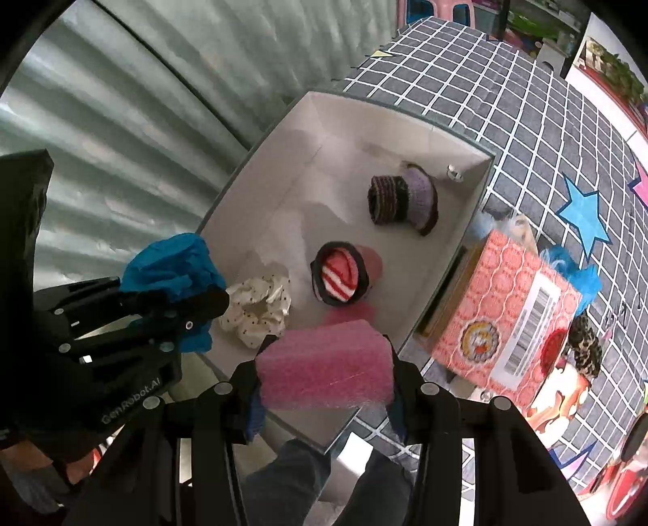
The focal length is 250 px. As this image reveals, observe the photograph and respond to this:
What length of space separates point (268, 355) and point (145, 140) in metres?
0.78

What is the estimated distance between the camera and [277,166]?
0.862 feet

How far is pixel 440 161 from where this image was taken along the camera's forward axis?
225 mm

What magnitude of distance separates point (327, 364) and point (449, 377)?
0.714ft

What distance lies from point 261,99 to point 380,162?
715 mm

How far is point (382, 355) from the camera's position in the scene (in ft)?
0.25

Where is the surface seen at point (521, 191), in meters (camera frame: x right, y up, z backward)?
(0.252, 0.096, -0.238)

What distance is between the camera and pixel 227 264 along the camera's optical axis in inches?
10.81

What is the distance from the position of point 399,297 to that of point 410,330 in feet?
0.31

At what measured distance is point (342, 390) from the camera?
7.4 centimetres

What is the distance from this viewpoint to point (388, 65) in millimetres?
317

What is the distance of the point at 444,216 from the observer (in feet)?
0.83

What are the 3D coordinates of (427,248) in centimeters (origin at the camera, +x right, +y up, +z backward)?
(11.1, 1.7, -25.3)

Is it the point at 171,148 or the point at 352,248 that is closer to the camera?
the point at 352,248

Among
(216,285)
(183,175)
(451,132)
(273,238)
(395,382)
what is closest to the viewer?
(395,382)

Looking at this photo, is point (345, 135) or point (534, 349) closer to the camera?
point (534, 349)

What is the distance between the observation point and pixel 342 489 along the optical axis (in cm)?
66.2

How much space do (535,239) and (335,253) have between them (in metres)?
0.25

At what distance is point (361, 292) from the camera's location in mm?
218

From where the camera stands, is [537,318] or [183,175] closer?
[537,318]

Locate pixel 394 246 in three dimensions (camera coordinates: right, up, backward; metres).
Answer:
(0.076, 0.018, -0.262)

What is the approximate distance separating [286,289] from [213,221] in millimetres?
105

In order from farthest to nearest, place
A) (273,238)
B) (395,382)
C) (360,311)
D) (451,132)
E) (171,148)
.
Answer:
(171,148) → (273,238) → (360,311) → (451,132) → (395,382)
